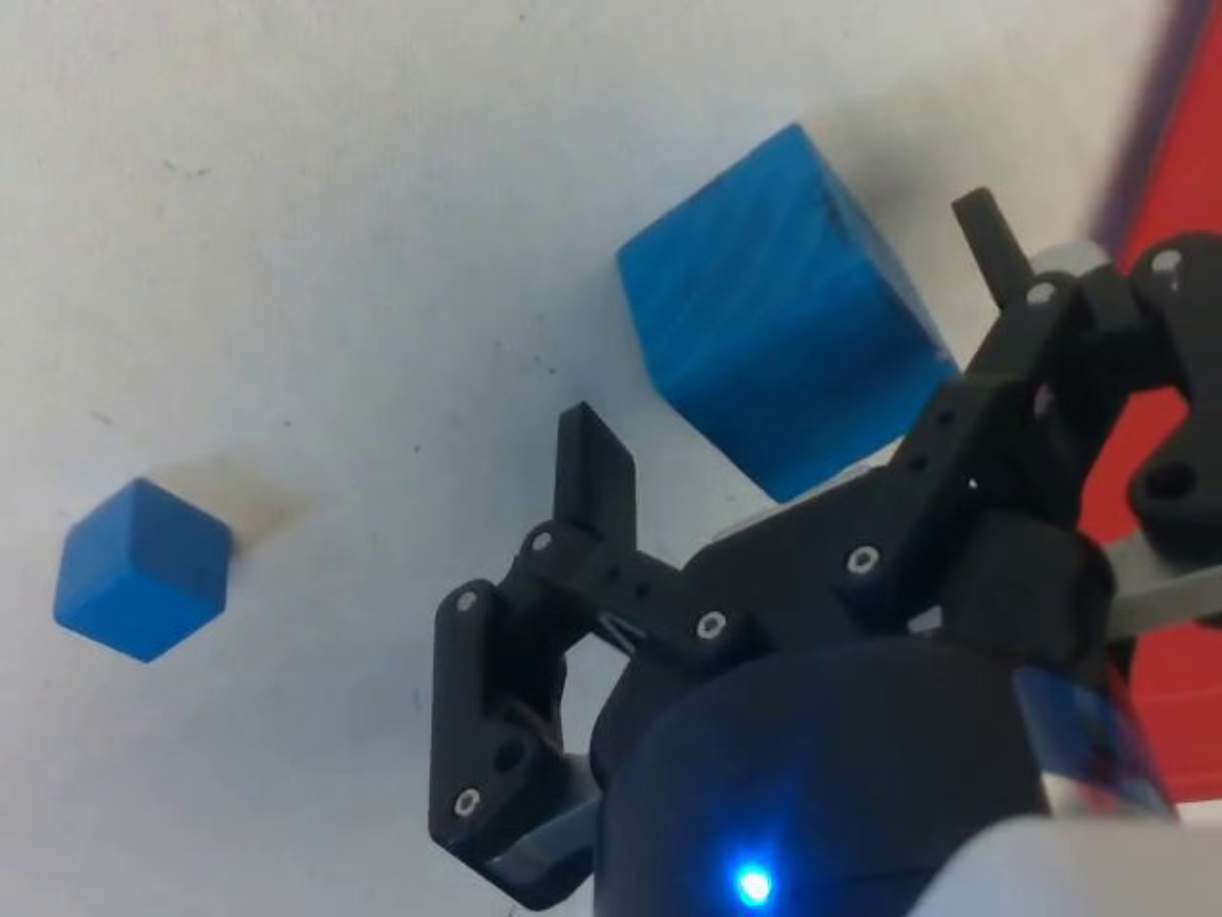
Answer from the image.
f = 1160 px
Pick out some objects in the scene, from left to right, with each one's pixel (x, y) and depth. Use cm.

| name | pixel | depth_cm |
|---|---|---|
| blue wooden cube | [146, 570] | 27.5 |
| blue wooden cube | [768, 310] | 22.1 |
| red tray | [1177, 682] | 42.7 |

